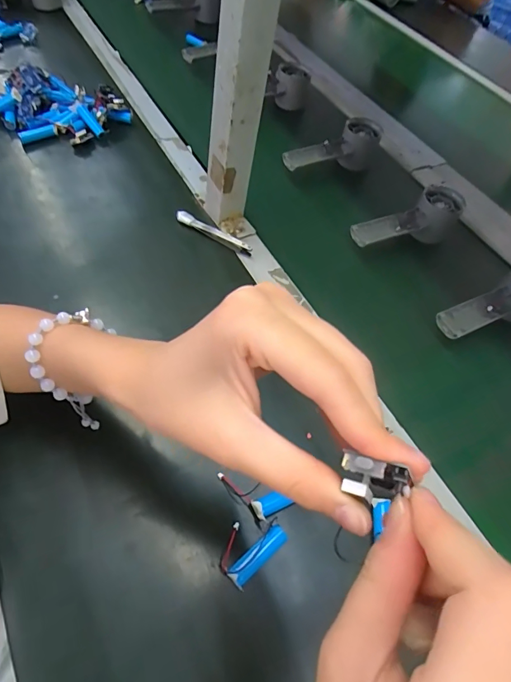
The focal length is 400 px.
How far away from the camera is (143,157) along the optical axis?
56.3 cm

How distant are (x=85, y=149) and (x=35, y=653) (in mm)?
563

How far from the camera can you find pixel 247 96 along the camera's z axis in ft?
1.247

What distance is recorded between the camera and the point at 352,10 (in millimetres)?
1344

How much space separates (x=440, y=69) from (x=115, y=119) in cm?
129.7

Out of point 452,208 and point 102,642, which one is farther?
point 452,208

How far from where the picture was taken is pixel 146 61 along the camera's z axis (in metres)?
0.937

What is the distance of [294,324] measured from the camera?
14.3 cm

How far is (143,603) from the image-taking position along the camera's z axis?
29.2cm

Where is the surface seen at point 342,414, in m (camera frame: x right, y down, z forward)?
(0.029, 0.024, 0.129)

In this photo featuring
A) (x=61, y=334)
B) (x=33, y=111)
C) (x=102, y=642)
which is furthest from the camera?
(x=33, y=111)

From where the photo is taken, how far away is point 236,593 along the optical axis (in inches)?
11.77

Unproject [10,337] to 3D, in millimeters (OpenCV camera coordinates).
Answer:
(-173, -2, 281)

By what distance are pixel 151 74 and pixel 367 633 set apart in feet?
3.602

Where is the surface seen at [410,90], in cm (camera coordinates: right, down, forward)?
(57.4, -92.9, 147.3)

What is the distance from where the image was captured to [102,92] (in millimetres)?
589

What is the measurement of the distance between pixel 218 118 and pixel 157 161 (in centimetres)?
18.0

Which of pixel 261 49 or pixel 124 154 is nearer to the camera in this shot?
pixel 261 49

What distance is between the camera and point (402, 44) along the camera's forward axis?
132.7 cm

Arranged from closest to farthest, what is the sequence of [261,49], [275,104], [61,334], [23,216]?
1. [61,334]
2. [261,49]
3. [23,216]
4. [275,104]

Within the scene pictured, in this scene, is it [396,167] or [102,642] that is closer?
[102,642]

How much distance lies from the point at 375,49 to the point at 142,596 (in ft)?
5.656

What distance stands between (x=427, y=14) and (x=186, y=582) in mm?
1468
